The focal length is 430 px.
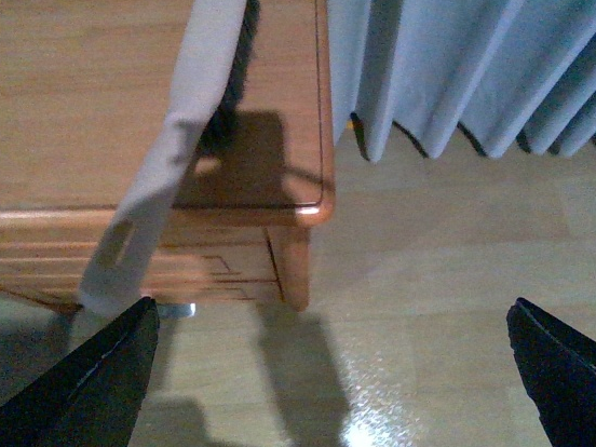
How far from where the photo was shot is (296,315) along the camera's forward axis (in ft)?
2.471

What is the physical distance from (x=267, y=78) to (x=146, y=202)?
0.547 feet

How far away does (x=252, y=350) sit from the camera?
738 millimetres

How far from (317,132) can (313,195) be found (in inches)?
2.12

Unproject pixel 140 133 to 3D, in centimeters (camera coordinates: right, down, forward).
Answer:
(-12.2, -7.0, 33.1)

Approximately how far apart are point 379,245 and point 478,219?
0.640 ft

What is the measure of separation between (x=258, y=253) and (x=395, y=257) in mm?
441

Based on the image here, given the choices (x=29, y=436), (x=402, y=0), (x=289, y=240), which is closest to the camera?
(x=29, y=436)

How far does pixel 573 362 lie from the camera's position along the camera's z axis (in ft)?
0.262

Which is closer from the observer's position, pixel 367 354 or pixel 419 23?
pixel 419 23

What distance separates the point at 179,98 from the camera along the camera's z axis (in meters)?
0.268

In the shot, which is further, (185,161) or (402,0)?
(402,0)

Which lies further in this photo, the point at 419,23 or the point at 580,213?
the point at 580,213

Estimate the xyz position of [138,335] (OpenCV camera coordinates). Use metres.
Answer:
(-0.033, 0.023, 0.089)

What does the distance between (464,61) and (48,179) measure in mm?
556

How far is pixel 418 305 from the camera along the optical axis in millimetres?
750

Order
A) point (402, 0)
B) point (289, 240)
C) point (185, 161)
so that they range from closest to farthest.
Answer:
point (185, 161) → point (289, 240) → point (402, 0)

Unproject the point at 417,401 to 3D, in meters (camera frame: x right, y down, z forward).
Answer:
(0.192, 0.286, 0.693)

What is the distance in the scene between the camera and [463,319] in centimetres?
73.9

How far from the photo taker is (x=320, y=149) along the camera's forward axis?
1.054 ft

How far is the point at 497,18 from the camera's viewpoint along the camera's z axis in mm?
530

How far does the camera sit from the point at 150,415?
2.320 feet

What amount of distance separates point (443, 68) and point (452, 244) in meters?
0.312
